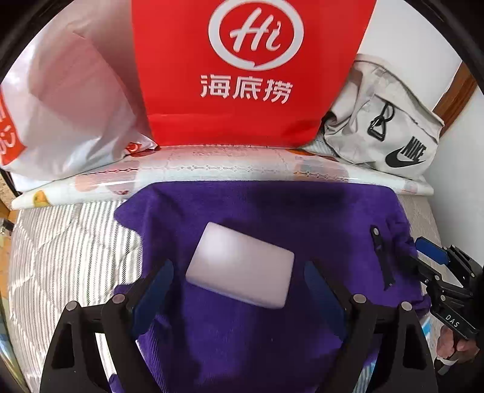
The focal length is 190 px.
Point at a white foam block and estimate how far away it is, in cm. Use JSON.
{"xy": [240, 267], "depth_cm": 13.9}
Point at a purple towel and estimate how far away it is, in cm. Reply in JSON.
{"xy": [257, 209], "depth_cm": 18.7}
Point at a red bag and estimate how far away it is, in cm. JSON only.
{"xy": [251, 73], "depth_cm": 14.6}
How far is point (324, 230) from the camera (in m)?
0.20
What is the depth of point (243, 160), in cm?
18.7
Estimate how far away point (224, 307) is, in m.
0.15
